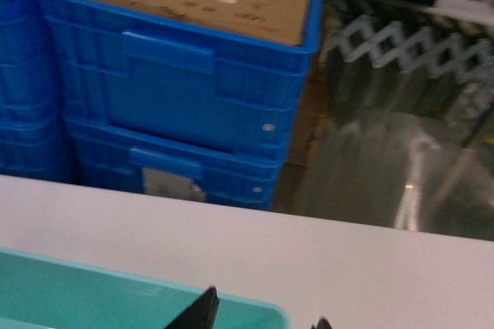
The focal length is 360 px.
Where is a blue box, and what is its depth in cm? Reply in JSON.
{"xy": [150, 74], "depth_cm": 42.4}
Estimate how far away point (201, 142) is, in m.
0.476
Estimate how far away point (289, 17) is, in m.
0.461
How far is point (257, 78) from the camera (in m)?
0.429
